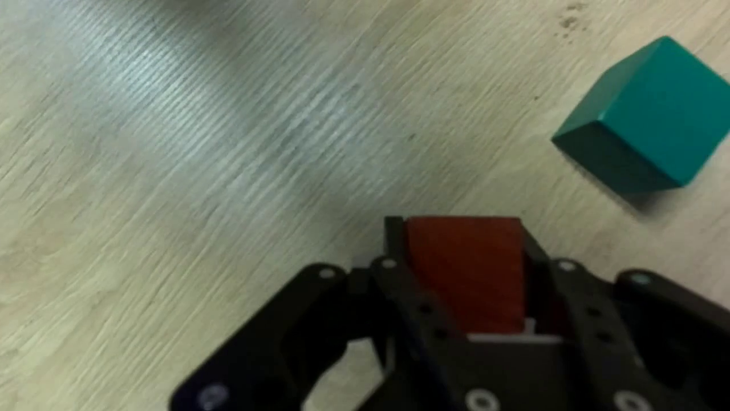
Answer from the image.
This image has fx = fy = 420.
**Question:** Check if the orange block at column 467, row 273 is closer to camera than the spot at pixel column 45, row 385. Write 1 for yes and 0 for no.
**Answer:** 1

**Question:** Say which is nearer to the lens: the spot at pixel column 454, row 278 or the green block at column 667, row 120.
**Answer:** spot at pixel column 454, row 278

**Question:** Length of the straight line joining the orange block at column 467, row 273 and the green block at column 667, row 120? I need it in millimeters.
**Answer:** 126

